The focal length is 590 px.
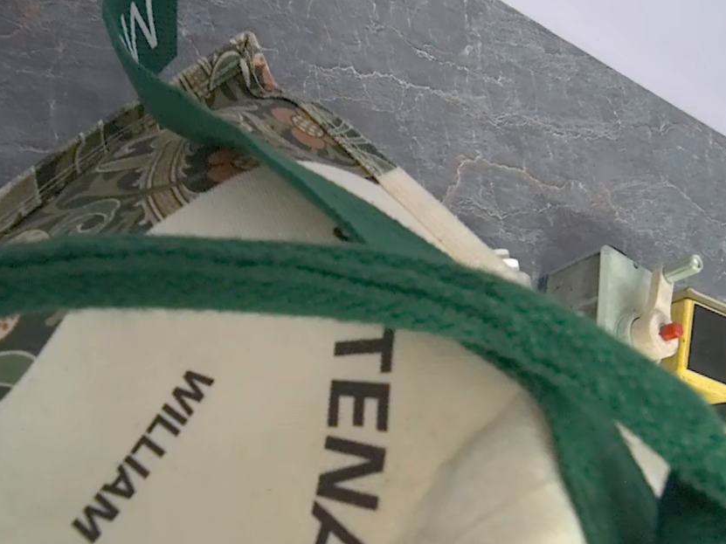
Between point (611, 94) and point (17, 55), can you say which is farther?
point (611, 94)

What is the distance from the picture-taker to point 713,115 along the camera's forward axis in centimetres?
57.6

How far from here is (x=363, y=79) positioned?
40.2 cm

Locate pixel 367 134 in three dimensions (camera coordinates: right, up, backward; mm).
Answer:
(2, 80, -394)

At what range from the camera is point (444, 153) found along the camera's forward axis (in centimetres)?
41.9

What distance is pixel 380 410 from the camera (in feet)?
0.349

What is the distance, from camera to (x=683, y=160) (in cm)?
54.9

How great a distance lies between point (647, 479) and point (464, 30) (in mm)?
414

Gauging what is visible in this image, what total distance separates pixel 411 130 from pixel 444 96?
4.1cm

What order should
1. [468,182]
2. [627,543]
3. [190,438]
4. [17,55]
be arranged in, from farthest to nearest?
[468,182], [17,55], [190,438], [627,543]

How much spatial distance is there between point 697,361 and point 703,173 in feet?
0.841

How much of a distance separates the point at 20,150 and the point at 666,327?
361 millimetres

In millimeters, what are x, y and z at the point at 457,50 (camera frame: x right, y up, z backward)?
(66, 143, -446)

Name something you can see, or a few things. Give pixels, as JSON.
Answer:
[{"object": "green handle", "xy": [220, 272]}]

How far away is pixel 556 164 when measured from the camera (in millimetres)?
469

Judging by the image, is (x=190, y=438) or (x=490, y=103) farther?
(x=490, y=103)

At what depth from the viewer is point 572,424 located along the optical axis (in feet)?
0.285

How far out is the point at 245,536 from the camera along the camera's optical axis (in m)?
0.103
